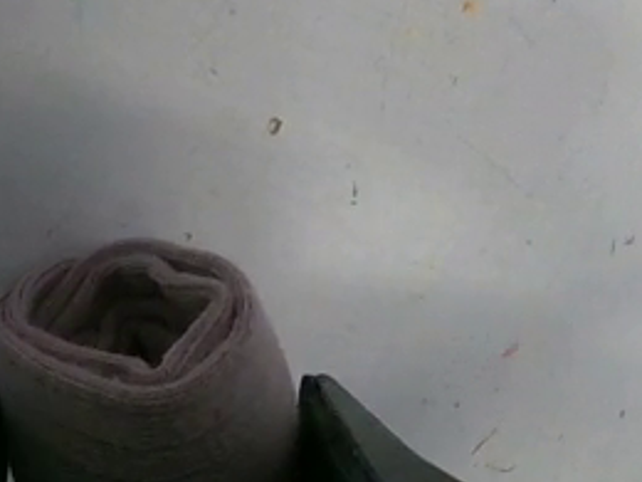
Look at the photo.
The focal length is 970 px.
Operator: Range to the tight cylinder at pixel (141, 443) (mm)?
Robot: 122
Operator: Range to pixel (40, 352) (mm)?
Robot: 126
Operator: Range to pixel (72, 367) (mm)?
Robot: 124
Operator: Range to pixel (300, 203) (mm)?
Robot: 172
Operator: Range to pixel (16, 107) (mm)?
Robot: 129
